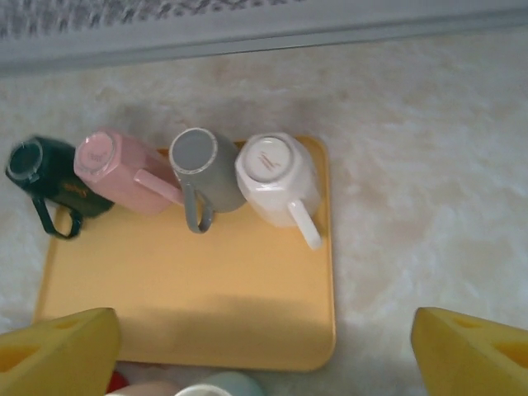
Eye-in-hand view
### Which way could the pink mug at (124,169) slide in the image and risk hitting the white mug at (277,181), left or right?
right

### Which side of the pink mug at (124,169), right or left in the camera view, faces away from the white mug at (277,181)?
left

